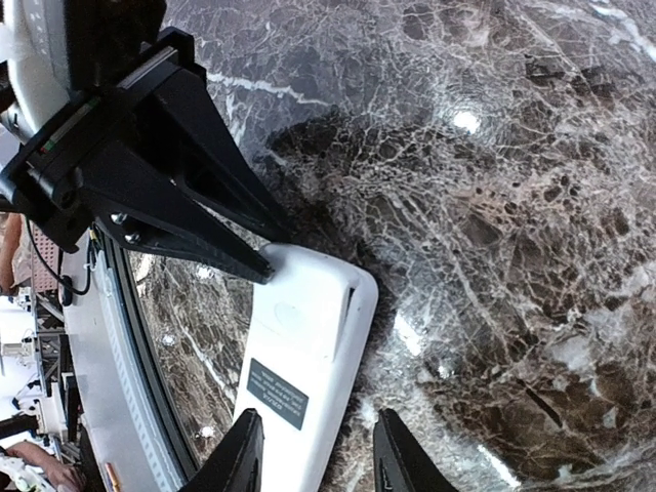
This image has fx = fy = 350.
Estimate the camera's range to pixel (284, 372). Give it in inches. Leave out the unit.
5.3

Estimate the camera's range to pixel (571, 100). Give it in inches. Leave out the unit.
3.2

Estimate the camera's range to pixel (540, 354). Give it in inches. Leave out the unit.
3.4

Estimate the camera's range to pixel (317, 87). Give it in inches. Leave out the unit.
6.1

